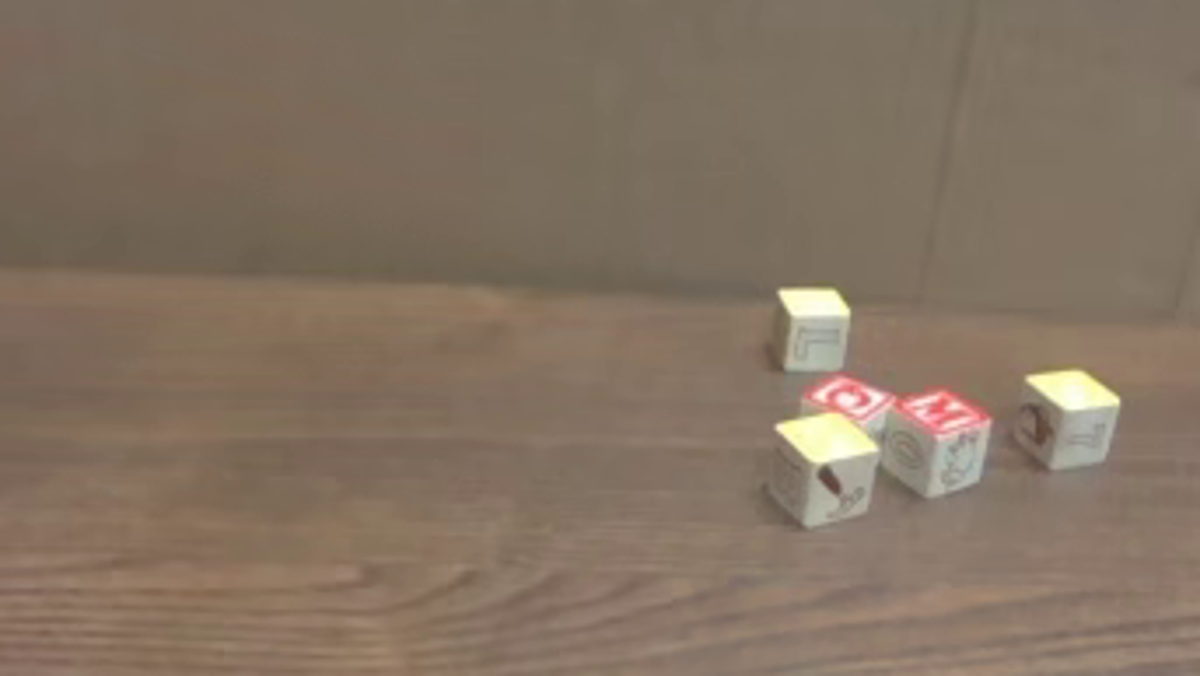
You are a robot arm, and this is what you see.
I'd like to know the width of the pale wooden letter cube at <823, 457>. Around 1.5 inches, I'd say.
